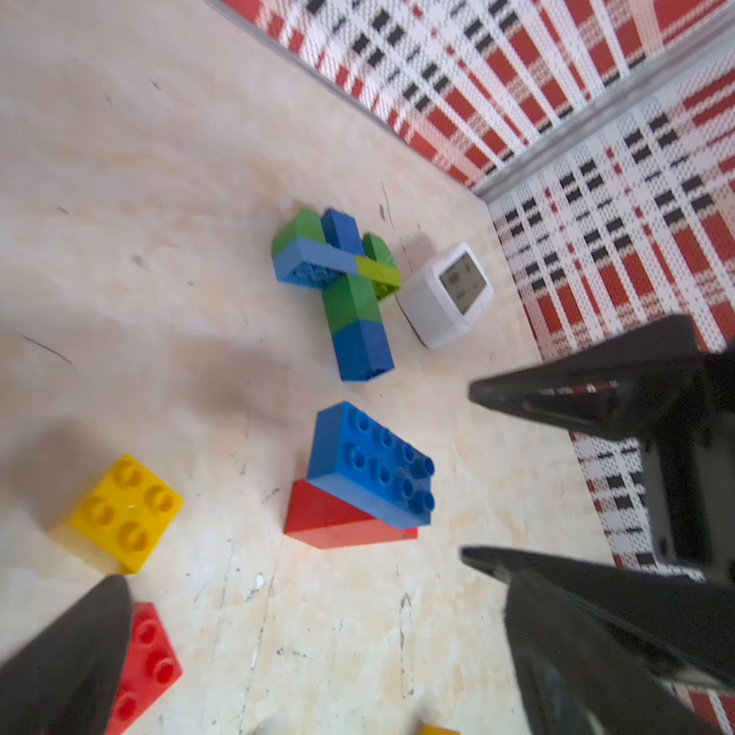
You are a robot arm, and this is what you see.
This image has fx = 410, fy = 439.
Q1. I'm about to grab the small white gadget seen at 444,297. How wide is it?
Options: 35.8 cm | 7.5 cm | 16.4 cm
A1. 7.5 cm

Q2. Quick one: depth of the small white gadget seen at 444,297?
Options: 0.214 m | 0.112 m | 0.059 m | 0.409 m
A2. 0.409 m

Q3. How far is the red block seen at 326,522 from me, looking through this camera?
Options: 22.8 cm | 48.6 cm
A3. 22.8 cm

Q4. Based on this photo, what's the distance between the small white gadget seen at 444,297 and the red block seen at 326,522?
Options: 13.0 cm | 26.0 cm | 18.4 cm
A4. 26.0 cm

